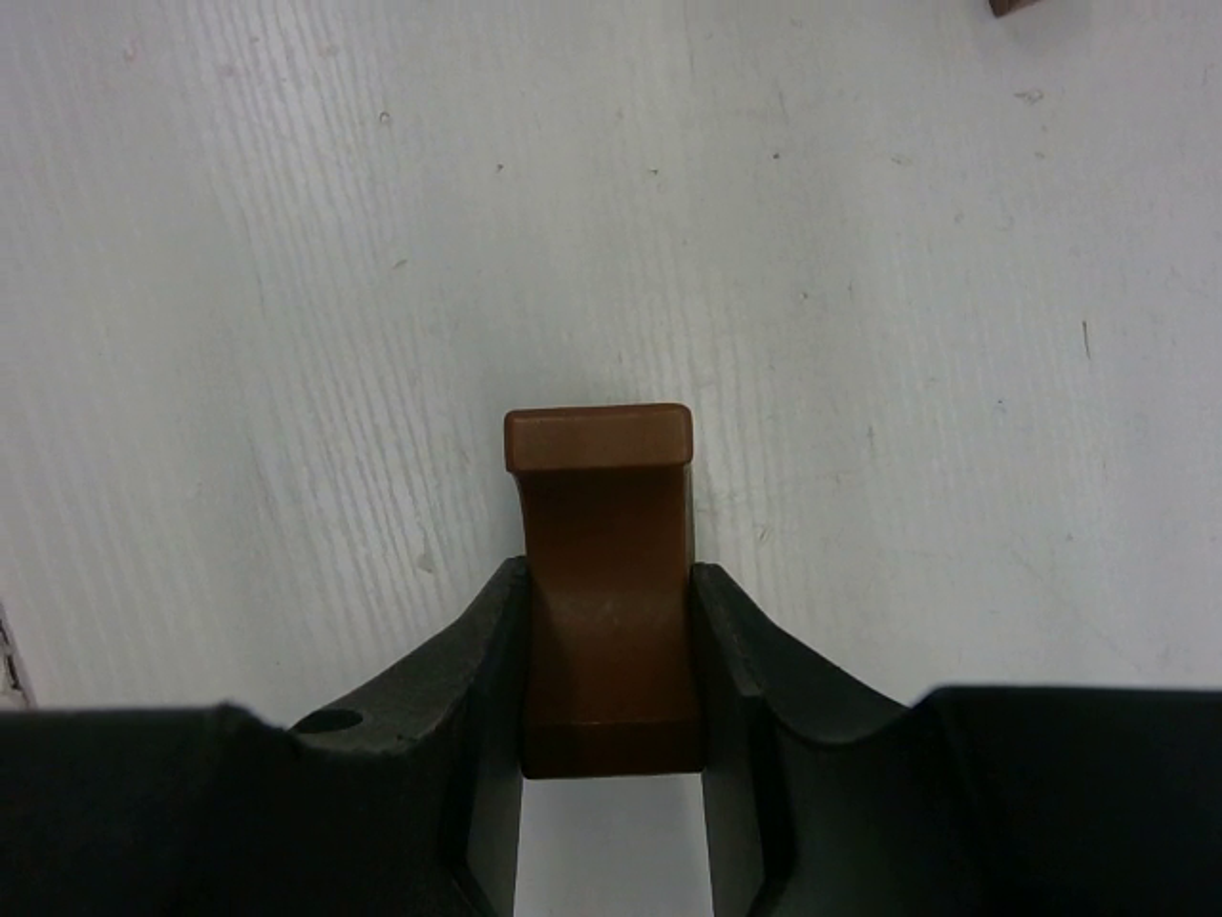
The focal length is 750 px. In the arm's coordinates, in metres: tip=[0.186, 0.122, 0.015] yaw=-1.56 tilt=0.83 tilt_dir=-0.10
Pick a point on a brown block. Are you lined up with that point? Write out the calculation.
Brown block: at (596, 440)
Where the gripper would land if lowered straight down: (619, 560)
Gap right in the picture ≈ -0.006 m
Gap up in the picture ≈ 0.025 m
Picture right, in the arm's axes = (cos(yaw), sin(yaw)) = (cos(-1.56), sin(-1.56)) = (0.011, -1.000)
Picture up, in the arm's axes = (-sin(yaw), cos(yaw)) = (1.000, 0.011)
Move = gap right × picture right + gap up × picture up = -0.006 × (0.011, -1.000) + 0.025 × (1.000, 0.011) = (0.025, 0.006) m
New position = tip + move = (0.186, 0.122) + (0.025, 0.006) = (0.211, 0.128) m
Length of the move = √(0.025² + 0.006²) = 0.026 m
Lined up (within 0.02 m)? 0.026 ≥ 0.02, so no
